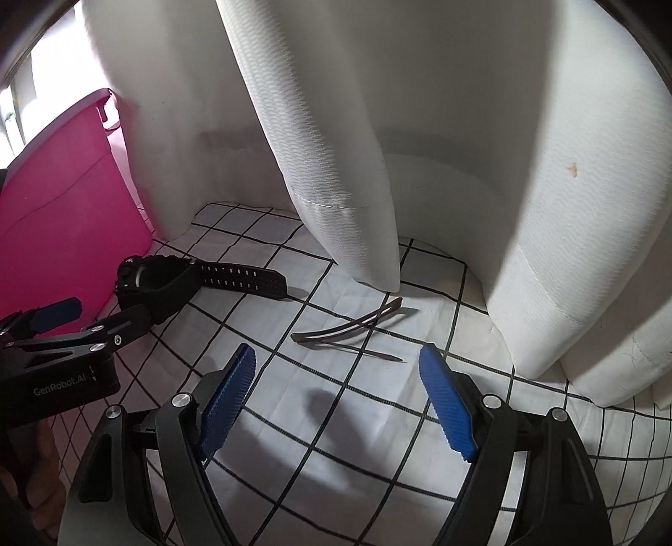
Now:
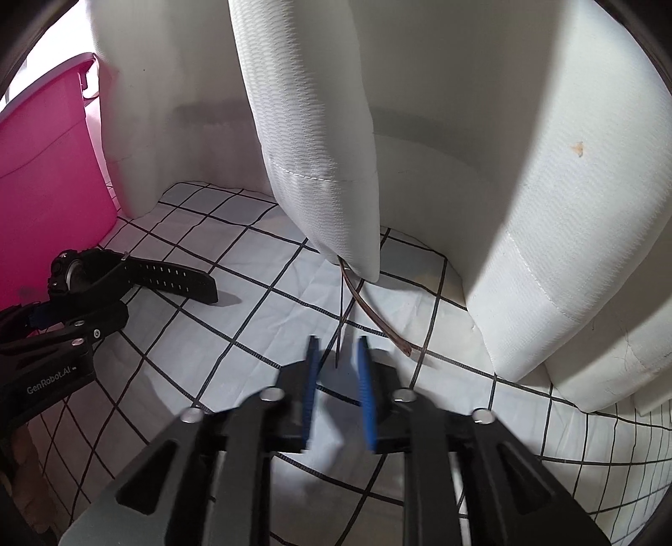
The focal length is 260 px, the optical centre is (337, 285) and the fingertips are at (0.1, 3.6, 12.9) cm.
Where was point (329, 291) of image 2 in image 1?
[359, 302]
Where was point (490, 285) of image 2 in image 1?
[505, 291]
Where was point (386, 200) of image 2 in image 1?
[407, 213]
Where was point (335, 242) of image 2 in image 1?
[359, 261]
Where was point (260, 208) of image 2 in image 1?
[290, 226]
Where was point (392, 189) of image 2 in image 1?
[412, 202]
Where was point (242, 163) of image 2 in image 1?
[269, 184]
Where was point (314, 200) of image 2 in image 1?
[337, 225]
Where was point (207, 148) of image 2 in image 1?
[233, 171]
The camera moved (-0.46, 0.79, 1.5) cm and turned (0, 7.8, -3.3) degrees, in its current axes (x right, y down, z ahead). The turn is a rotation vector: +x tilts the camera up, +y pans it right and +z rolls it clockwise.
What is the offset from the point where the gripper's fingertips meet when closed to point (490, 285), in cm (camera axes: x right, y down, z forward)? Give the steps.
In image 1: (505, 291)
Lens distortion: too large to triangulate
Estimated depth: about 11.6 cm
Right of the camera: about 7.8 cm
Down from the camera: about 0.0 cm
Offset = (right, down, depth) - fingertips = (7.8, 0.0, 11.6) - (0.1, 3.6, 12.9) = (7.7, -3.6, -1.3) cm
If I closed now, would that point be between the fingertips? no
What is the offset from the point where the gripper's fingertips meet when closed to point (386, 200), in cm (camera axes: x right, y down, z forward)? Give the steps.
In image 1: (407, 213)
Lens distortion: small
Corrected for the turn = (407, 213) rotated by (0, -7.8, 3.3) degrees = (374, 218)
Disparity in y = 218 - 200 = 18 px
Pixels from centre = 218 - 285 = -67 px
Depth = (focal length * move down - pixels from centre * move ahead) / disparity = (260 * 0.79 - (-67) * 1.5) / 18 = (205.4 - (-100.5)) / 18 = 305.9 / 18 = 17.0 cm
Right of the camera: about 3.3 cm
Down from the camera: about -5.9 cm
Offset = (right, down, depth) - fingertips = (3.3, -5.9, 17.0) - (0.1, 3.6, 12.9) = (3.2, -9.5, 4.1) cm
If I closed now, would that point be between the fingertips? no
